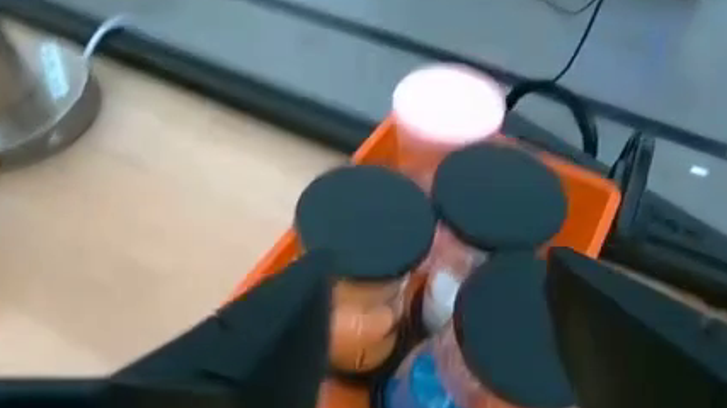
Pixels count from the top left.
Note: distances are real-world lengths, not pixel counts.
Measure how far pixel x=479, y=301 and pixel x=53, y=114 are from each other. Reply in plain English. Looks like 11.0 inches.
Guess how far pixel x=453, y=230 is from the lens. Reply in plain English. About 7.0 inches from the camera.
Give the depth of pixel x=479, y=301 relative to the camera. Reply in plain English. Looks like 6.4 inches.
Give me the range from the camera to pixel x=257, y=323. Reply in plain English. Estimated at 2.9 inches.
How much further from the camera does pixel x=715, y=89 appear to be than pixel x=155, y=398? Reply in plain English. Estimated 62.8 inches.
